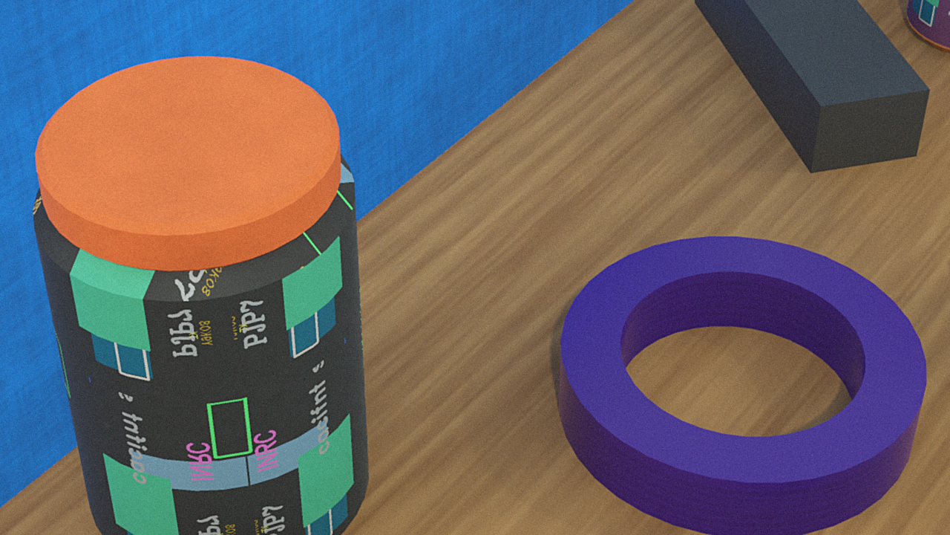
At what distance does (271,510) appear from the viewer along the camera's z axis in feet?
1.596

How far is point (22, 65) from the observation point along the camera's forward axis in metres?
0.723

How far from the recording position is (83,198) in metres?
0.431

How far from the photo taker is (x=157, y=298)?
43.3 centimetres

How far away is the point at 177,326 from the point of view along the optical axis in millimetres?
438

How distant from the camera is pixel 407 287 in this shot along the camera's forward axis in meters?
0.609

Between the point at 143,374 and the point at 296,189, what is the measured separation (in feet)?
0.208

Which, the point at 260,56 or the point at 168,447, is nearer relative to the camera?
the point at 168,447

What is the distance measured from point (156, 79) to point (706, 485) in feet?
0.635

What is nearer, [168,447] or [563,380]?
[168,447]

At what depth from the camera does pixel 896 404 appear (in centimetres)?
53.2

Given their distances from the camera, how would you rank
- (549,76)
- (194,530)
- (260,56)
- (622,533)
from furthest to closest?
(260,56) → (549,76) → (622,533) → (194,530)

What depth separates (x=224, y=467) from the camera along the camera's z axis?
47.1cm

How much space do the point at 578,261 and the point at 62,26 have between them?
0.256m

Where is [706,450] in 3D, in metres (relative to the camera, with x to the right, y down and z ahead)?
(0.068, 0.054, 0.517)

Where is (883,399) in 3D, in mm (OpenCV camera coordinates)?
(123, 40, 533)
